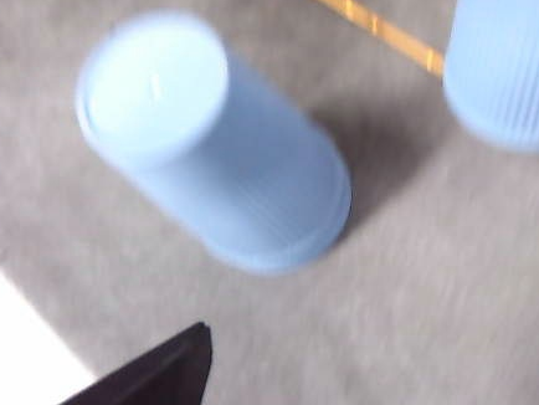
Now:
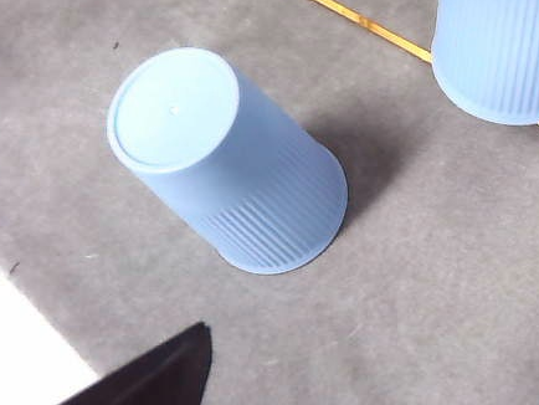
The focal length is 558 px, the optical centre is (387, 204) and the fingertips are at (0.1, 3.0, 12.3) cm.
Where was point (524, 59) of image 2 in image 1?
out of view
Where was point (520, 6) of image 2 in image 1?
out of view
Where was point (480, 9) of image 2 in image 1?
[498, 33]
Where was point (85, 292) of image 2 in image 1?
[75, 285]
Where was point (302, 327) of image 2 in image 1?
[296, 332]
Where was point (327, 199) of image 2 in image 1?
[327, 202]
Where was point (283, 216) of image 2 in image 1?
[280, 217]
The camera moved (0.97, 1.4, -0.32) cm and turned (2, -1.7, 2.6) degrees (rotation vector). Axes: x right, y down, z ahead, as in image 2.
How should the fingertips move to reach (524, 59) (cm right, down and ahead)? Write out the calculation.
Same point in image 1: out of view, so can't triangulate
Depth ≈ 21.0 cm
Right of the camera = (x - centre x) * depth / focal length = (524 - 387) * 21.0 / 558 = 5.2 cm
Down from the camera = (y - centre y) * depth / focal length = (59 - 204) * 21.0 / 558 = -5.5 cm
Offset = (right, down, depth) - fingertips = (5.2, -5.5, 21.0) - (0.1, 3.0, 12.3) = (5.1, -8.5, 8.7) cm
Between the fingers? no
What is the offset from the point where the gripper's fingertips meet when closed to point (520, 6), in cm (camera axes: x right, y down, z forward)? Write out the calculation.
Same point in image 1: out of view, so can't triangulate
Depth ≈ 19.2 cm
Right of the camera = (x - centre x) * depth / focal length = (520 - 387) * 19.2 / 558 = 4.6 cm
Down from the camera = (y - centre y) * depth / focal length = (6 - 204) * 19.2 / 558 = -6.8 cm
Offset = (right, down, depth) - fingertips = (4.6, -6.8, 19.2) - (0.1, 3.0, 12.3) = (4.5, -9.8, 6.9) cm
Between the fingers? no
